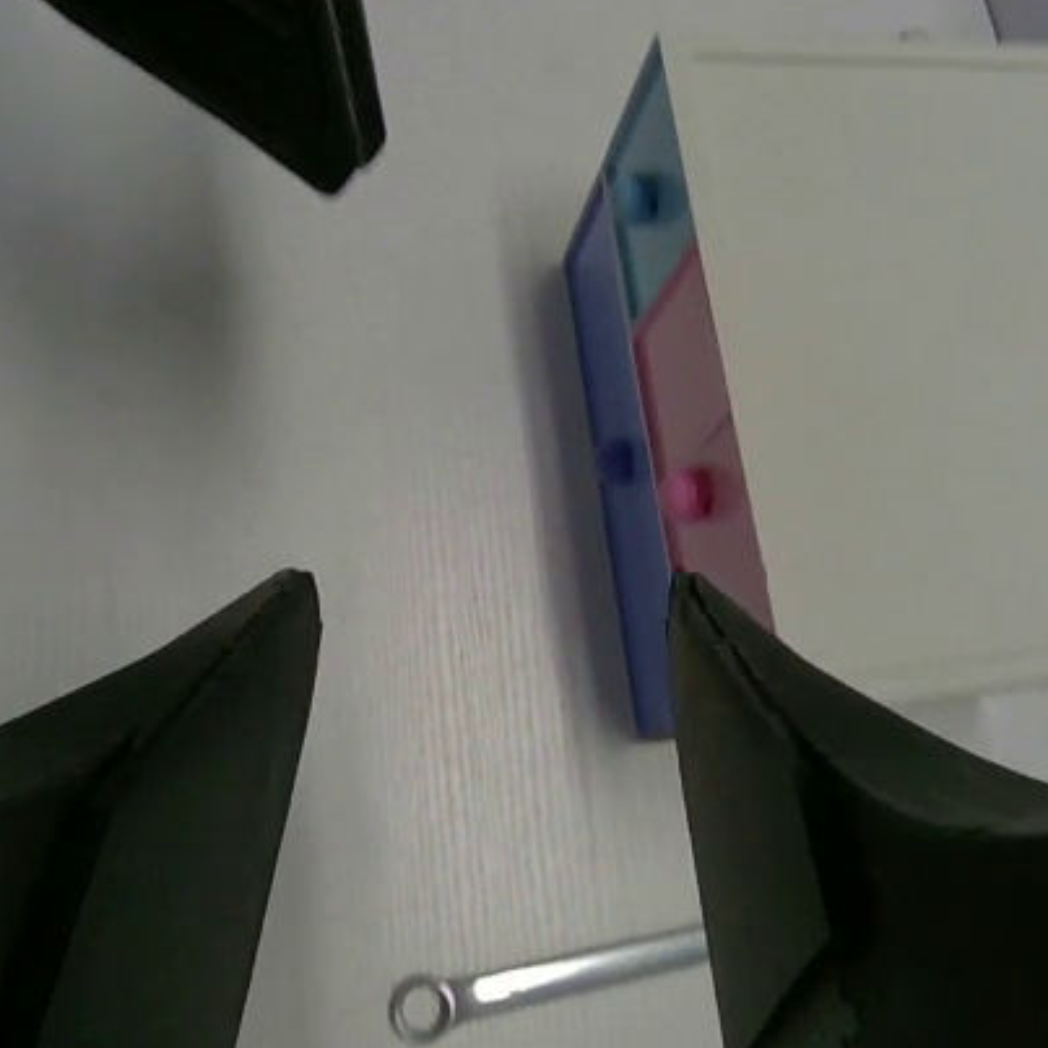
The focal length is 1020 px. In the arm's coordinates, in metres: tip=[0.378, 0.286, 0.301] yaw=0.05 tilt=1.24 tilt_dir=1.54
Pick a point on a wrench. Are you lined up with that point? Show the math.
Wrench: pixel (456, 999)
Spot straight below the gripper: (365, 752)
Offset right in the image: about 0.039 m
Offset up in the image: about -0.091 m
Image right, in the arm's axes = (cos(yaw), sin(yaw)) = (cos(0.05), sin(0.05)) = (0.999, 0.050)
Image up, in the arm's axes = (-sin(yaw), cos(yaw)) = (-0.050, 0.999)
Move = offset right * image right + offset up * image up = 0.039 * (0.999, 0.050) + (-0.091) * (-0.050, 0.999) = (0.044, -0.089) m
Goal = tip + move = (0.378, 0.286) + (0.044, -0.089) = (0.422, 0.197) m
Distance to move = sqrt(0.044^2 + (-0.089)^2) = 0.099 m
Lined up (within 0.02 m)? 0.099 >= 0.02, so no
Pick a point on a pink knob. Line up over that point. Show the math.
Pink knob: pixel (685, 492)
Spot straight below the gripper: (365, 752)
Offset right in the image: about 0.090 m
Offset up in the image: about 0.074 m
Image right, in the arm's axes = (cos(yaw), sin(yaw)) = (cos(0.05), sin(0.05)) = (0.999, 0.050)
Image up, in the arm's axes = (-sin(yaw), cos(yaw)) = (-0.050, 0.999)
Move = offset right * image right + offset up * image up = 0.090 * (0.999, 0.050) + 0.074 * (-0.050, 0.999) = (0.086, 0.078) m
Goal = tip + move = (0.378, 0.286) + (0.086, 0.078) = (0.464, 0.364) m
Distance to move = sqrt(0.086^2 + 0.078^2) = 0.116 m
Lined up to begin with (within 0.02 m)? 0.116 >= 0.02, so no
